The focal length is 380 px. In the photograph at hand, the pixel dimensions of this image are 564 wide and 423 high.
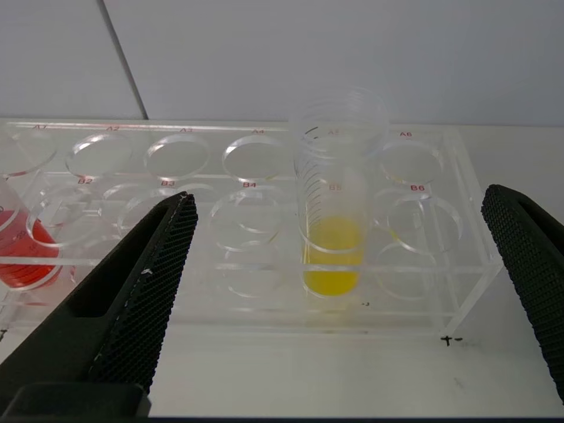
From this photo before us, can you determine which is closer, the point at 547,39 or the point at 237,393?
the point at 237,393

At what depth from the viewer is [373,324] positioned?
7.81 inches

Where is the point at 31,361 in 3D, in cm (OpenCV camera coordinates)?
(-4.4, 2.6, 7.0)

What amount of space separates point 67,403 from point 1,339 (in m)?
0.19

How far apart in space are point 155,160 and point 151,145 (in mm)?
15

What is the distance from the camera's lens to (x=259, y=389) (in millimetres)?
182

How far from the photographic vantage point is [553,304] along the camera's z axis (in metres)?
0.08

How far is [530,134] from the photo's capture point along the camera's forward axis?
29.2cm

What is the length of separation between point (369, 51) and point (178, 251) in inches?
8.32

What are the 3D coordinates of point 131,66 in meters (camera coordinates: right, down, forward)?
(-0.106, -0.103, 0.281)

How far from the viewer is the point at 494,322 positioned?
0.643ft

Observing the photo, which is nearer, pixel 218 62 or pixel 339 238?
pixel 339 238

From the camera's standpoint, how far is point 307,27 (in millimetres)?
250

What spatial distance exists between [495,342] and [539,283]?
12.1 centimetres

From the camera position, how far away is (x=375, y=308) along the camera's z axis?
20.0 centimetres

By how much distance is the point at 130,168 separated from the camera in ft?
0.86

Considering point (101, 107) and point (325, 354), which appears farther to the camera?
point (101, 107)

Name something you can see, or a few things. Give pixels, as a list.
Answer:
- yellow test tube [336,200]
